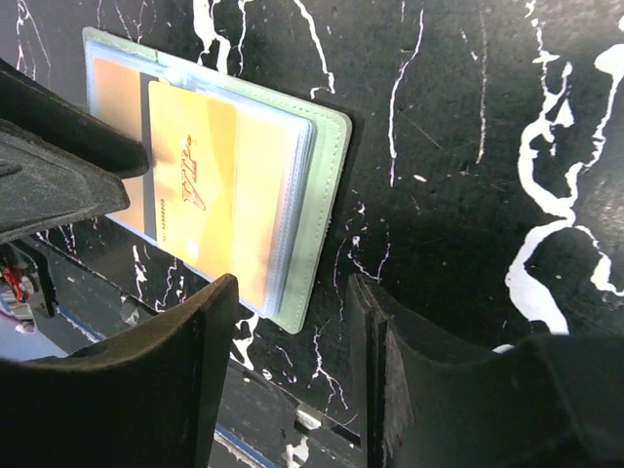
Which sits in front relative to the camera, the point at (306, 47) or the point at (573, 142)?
The point at (573, 142) sits closer.
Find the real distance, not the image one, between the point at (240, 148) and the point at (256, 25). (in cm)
Roughly 4.6 cm.
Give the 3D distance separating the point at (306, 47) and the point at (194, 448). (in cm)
Roughly 12.9 cm in a straight line.
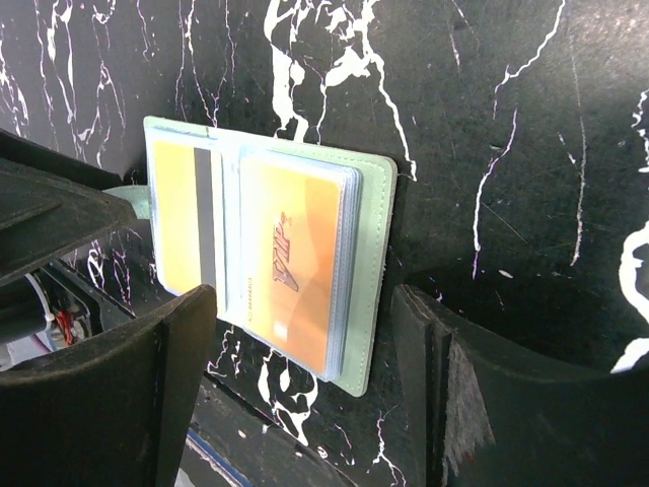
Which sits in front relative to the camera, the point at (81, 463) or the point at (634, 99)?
The point at (81, 463) sits closer.
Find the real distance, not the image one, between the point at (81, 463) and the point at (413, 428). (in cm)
Roughly 8.9 cm.
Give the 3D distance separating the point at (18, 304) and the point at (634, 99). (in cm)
Roughly 46.4 cm in a straight line.
